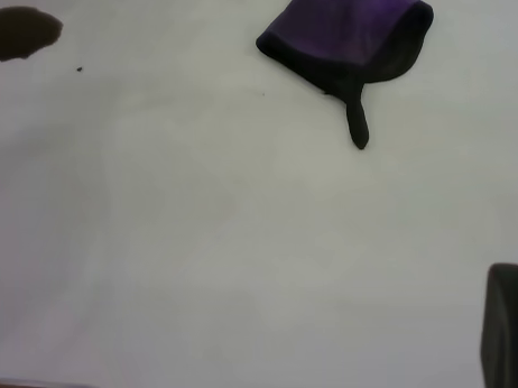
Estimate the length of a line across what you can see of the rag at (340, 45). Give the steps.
True span ≈ 11.3 cm
Edges: (283, 11), (396, 78)
Span in pixels = √((396 − 283)² + (78 − 11)²) = 131 px
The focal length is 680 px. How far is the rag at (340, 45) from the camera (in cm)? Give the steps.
Distance from the camera = focal length × true span ÷ span in pixels = 680 × 11.3 ÷ 131 = 58.7 cm
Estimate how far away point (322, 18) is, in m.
0.582
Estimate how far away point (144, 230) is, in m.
0.494
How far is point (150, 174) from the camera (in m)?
0.516
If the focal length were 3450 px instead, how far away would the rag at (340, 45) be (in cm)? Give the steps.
Distance from the camera = focal length × true span ÷ span in pixels = 3450 × 11.3 ÷ 131 = 297.6 cm
